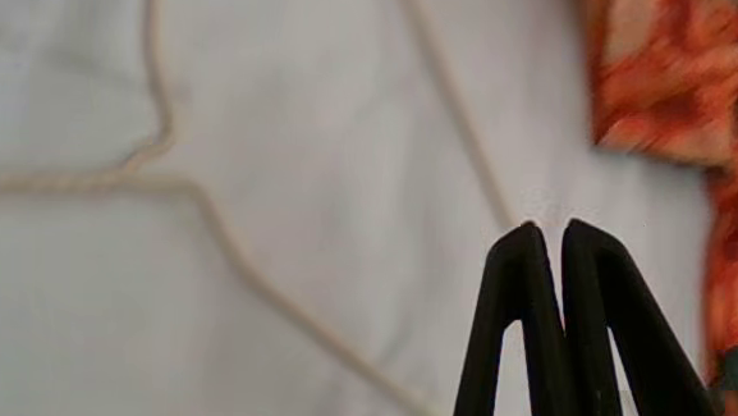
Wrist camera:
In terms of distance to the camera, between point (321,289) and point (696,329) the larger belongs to point (696,329).
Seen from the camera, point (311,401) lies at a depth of 10.7 in.
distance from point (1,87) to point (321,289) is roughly 4.4 in
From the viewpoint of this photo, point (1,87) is 10.3 in away.
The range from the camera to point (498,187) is 12.8 in.
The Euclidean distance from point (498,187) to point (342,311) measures 3.3 in.
